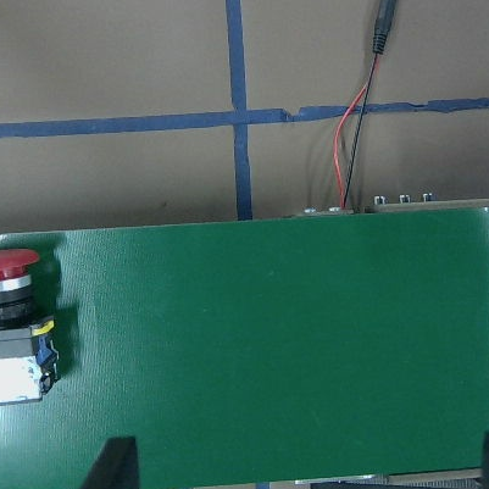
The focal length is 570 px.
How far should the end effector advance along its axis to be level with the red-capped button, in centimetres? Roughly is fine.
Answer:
15 centimeters
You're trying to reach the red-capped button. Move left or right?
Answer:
left
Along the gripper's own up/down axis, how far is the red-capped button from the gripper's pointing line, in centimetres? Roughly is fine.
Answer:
up 3 centimeters
